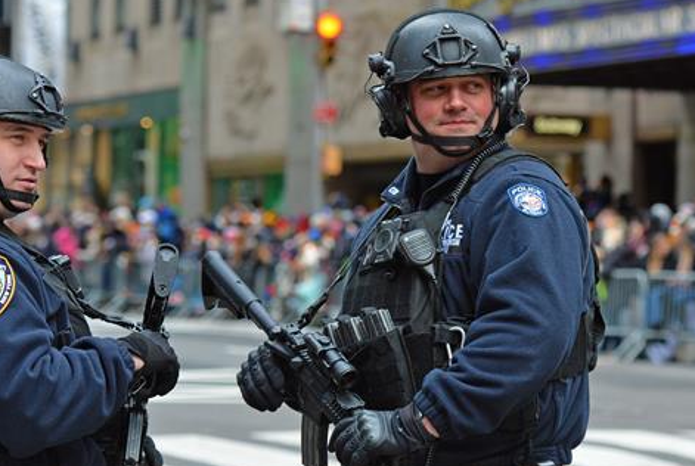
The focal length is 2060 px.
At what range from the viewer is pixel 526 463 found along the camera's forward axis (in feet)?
15.2

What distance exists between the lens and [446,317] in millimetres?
4634

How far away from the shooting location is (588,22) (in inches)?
1217

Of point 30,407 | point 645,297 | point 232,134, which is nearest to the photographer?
point 30,407

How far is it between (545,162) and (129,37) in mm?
51802

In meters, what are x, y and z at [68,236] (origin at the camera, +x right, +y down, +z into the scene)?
(-5.02, 0.07, 37.42)

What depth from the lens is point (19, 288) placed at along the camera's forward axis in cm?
444

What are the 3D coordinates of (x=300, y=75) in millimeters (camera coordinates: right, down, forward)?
(-1062, -3544, 46543)

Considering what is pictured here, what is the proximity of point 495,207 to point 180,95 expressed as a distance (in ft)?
161

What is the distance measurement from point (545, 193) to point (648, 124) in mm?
32545

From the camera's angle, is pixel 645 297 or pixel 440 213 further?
pixel 645 297

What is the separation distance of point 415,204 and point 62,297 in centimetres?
88

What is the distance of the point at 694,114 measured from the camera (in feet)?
117

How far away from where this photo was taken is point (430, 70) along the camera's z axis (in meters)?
4.73

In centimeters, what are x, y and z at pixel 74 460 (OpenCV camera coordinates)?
(-60, 50, 456)

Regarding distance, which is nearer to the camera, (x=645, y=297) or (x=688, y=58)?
(x=645, y=297)

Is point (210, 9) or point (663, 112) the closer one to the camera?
point (663, 112)

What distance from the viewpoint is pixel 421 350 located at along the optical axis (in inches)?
181

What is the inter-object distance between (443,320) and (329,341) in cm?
27

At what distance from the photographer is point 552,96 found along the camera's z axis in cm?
3925

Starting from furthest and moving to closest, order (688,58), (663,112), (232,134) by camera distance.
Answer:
(232,134) → (663,112) → (688,58)

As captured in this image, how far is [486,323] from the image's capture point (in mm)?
4442

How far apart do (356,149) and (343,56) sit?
2.18m
